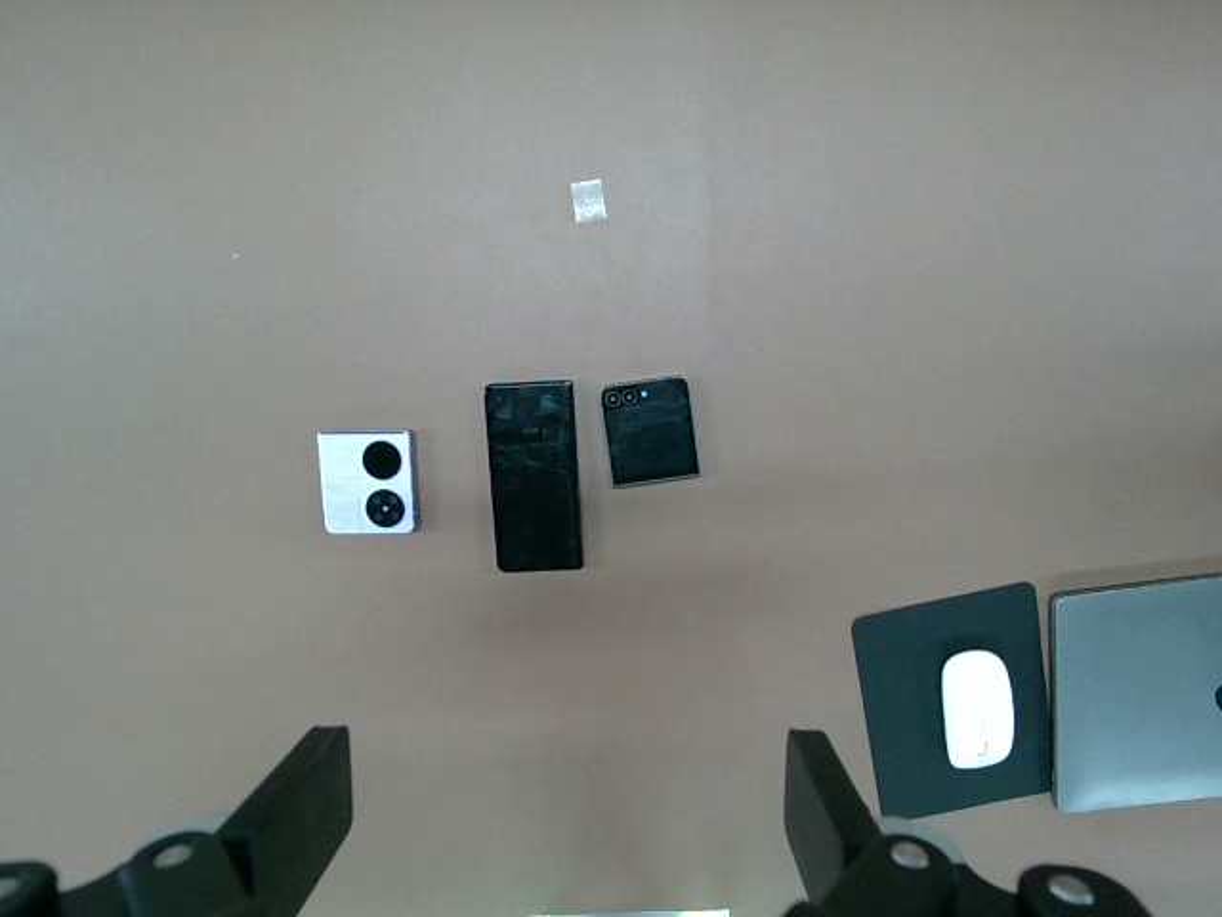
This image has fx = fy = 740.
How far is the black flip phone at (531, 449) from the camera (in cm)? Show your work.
Real span ≈ 15.7 cm
Opposite edges: (527, 382), (540, 571)
Span in pixels = √((540 − 527)² + (571 − 382)²) = 189 px
Depth = focal length × real span ÷ span in pixels = 740 × 15.7 ÷ 189 = 61.5 cm
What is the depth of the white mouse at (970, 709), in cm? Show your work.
Real span ≈ 6.1 cm
Opposite edges: (943, 711), (1013, 706)
Span in pixels = √((1013 − 943)² + (711 − 706)²) = 70 px
Depth = focal length × real span ÷ span in pixels = 740 × 6.1 ÷ 70 = 64.5 cm
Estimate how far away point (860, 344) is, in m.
0.595
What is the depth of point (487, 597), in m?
0.633
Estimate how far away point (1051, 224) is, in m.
0.578
